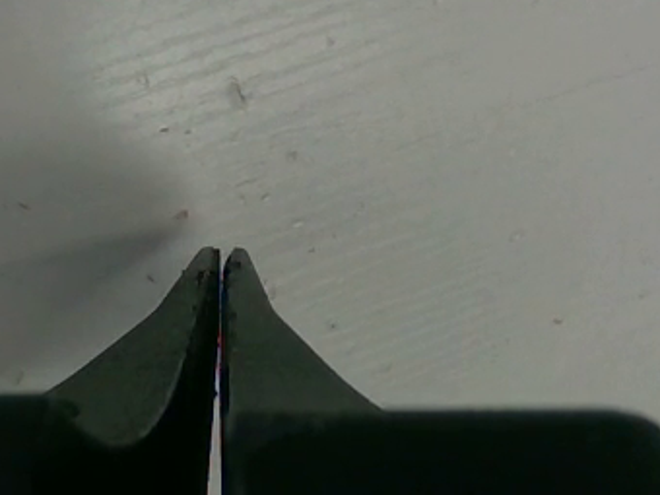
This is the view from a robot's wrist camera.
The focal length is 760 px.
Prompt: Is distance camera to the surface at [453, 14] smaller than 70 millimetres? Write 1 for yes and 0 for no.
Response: 0

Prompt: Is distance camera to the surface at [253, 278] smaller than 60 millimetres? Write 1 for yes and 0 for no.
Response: 0

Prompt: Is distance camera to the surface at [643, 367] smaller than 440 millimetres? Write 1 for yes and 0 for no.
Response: 1

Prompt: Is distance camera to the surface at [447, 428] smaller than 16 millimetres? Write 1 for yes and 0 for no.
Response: 0

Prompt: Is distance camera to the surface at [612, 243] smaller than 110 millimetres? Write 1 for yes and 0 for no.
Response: 0

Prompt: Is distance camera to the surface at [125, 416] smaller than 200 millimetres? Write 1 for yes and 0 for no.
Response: 1

